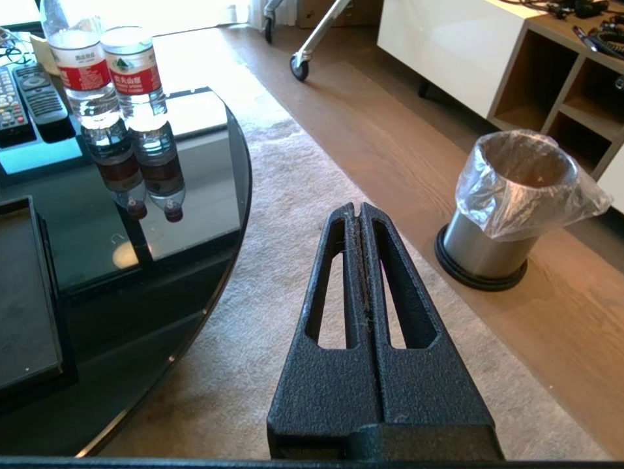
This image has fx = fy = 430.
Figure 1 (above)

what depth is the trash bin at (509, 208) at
~0.787 meters.

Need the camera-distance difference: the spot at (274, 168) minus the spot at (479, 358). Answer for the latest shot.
~0.413 meters.

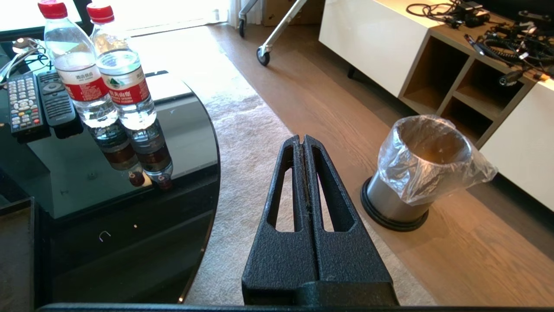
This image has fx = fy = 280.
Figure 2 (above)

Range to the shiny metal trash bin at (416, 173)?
~0.691 meters.

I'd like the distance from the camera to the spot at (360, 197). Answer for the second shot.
~0.987 meters.

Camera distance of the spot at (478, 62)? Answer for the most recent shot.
~0.921 meters.

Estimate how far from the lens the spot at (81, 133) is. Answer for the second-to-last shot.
~0.602 meters.

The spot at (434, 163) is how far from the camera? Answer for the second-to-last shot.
~1.354 meters.

